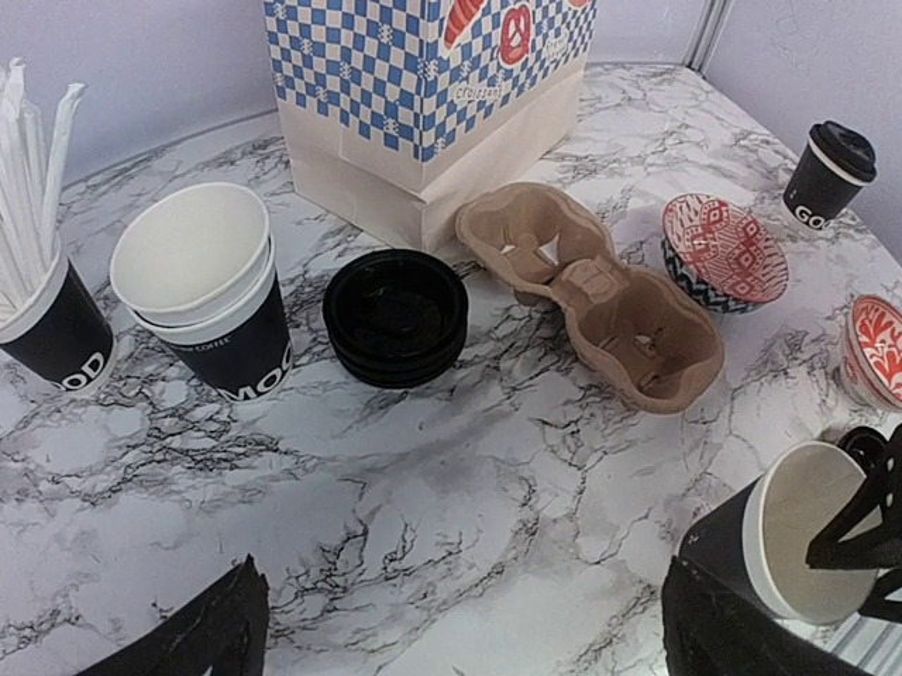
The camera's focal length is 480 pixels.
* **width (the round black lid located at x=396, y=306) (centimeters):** 9
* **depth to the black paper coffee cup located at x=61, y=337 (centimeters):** 24
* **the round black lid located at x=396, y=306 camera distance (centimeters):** 31
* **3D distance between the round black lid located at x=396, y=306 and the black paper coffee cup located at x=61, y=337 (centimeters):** 23
